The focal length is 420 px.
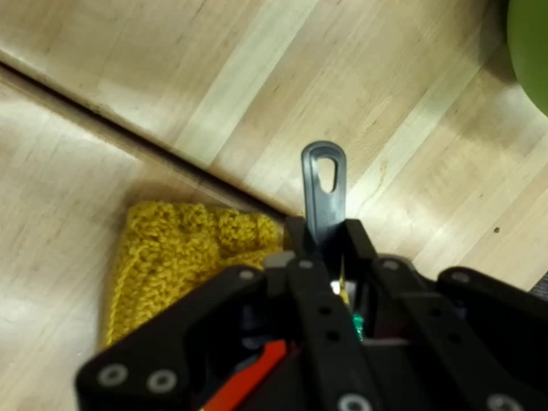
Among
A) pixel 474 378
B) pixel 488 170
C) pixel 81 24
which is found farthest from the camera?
pixel 488 170

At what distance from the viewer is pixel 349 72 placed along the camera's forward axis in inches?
10.43

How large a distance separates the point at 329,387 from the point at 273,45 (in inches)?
8.17

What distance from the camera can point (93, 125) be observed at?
0.224 meters

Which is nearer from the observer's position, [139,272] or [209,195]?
[139,272]

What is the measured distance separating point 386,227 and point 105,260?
8.36 inches

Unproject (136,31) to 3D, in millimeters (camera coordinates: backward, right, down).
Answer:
(-211, -70, -89)

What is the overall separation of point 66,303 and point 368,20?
0.847 feet

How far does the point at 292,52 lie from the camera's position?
0.806ft

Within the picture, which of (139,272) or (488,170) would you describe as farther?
(488,170)

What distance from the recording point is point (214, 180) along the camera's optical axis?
0.268 metres

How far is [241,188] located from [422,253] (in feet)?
0.614

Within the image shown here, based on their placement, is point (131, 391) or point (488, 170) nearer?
point (131, 391)

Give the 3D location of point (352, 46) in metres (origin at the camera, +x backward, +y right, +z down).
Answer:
(-0.258, 0.047, -0.097)

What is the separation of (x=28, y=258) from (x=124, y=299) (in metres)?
0.065

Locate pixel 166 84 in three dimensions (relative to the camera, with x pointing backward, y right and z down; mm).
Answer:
(-228, -59, -67)

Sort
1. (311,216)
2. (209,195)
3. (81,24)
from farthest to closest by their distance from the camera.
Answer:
(209,195), (81,24), (311,216)

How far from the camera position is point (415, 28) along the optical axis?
0.269 meters

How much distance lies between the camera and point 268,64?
243mm

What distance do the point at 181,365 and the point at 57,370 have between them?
0.252 m

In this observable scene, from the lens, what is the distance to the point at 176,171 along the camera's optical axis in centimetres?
25.2

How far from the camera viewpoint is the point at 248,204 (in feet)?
0.924

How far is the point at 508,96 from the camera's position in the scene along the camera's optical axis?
32.5cm
